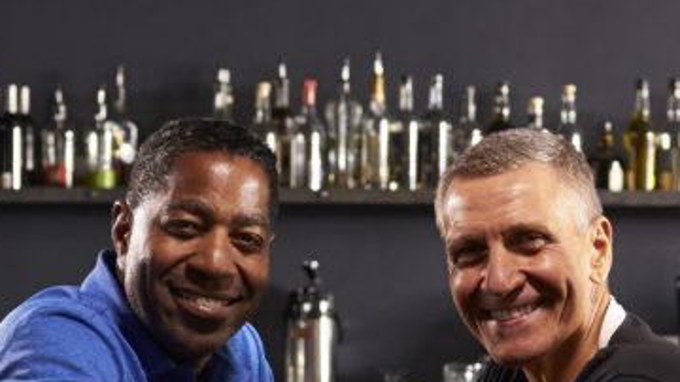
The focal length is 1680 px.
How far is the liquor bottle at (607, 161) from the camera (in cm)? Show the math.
Edges: (599, 121), (618, 192)
Physical size ≈ 20.9 cm
Size in pixels = √((618 − 599)² + (192 − 121)²) = 73 px
Depth = focal length × physical size / size in pixels = 1680 × 20.9 / 73 = 481.0 cm
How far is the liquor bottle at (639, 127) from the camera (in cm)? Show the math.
Edges: (640, 78), (640, 191)
Physical size ≈ 32.3 cm
Size in pixels = 191 − 78 = 113 px
Depth = focal length × physical size / size in pixels = 1680 × 32.3 / 113 = 480.2 cm
